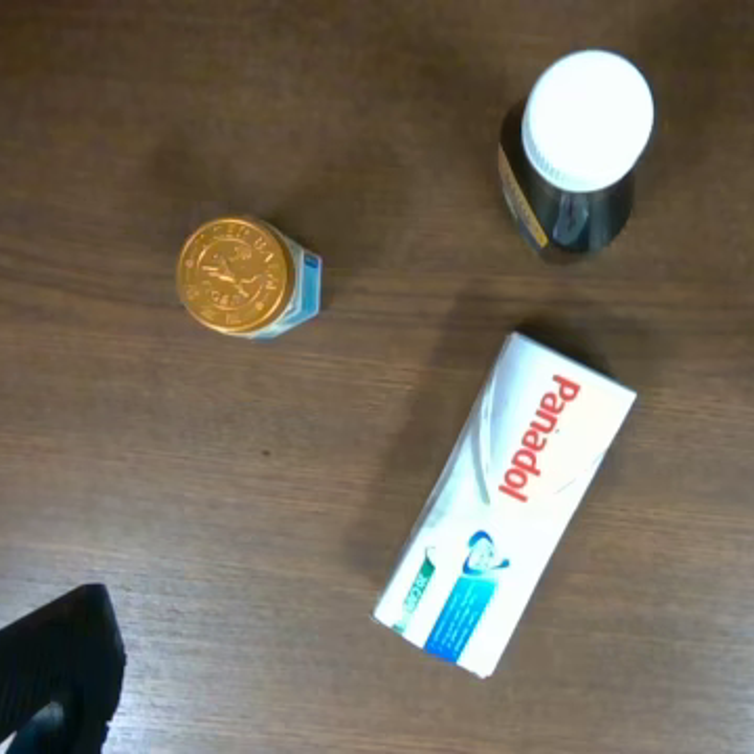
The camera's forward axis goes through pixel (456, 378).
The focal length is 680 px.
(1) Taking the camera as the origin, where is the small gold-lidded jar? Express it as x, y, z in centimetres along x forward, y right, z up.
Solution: 22.7, -6.8, 3.5
